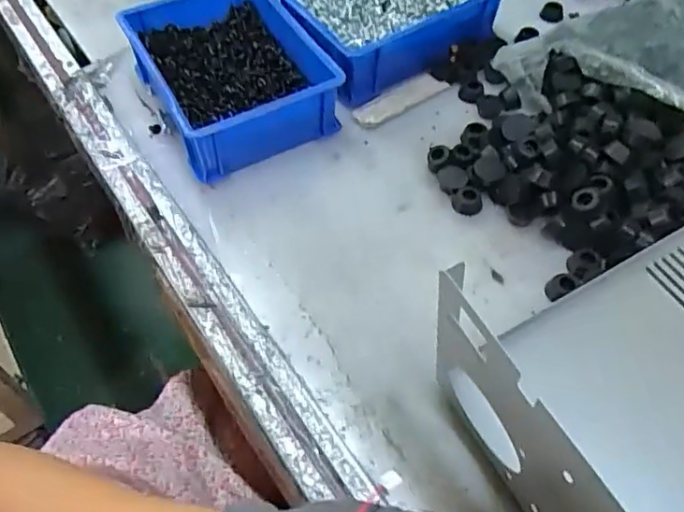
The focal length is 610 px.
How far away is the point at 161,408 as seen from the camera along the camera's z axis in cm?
54.8

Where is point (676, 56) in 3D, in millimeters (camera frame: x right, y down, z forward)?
(278, -166, 516)

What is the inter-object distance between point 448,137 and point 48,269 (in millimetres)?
1079

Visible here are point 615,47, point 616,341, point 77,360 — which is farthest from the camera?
point 77,360

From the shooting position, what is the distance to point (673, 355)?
409 millimetres

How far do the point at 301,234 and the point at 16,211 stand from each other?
1051 millimetres

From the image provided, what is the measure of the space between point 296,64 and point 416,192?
171mm

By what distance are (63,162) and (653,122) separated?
1.19 metres

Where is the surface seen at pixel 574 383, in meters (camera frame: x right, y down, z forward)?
(0.146, 0.081, 0.394)

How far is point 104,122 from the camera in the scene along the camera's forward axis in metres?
0.56

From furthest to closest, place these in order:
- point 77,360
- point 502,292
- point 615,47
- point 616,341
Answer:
1. point 77,360
2. point 615,47
3. point 502,292
4. point 616,341

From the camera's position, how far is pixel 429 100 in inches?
23.13

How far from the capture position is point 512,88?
575mm

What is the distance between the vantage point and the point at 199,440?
514 mm

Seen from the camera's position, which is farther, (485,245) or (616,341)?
(485,245)

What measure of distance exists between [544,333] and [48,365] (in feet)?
3.74

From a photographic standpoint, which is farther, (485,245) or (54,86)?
(54,86)

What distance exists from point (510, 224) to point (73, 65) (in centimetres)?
45.4

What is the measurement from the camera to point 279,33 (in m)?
0.57

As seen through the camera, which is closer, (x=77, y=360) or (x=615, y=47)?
(x=615, y=47)

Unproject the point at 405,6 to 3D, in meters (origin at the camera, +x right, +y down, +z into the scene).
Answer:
(0.066, -0.261, 0.632)

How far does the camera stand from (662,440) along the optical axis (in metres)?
0.38

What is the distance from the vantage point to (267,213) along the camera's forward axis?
0.51 meters
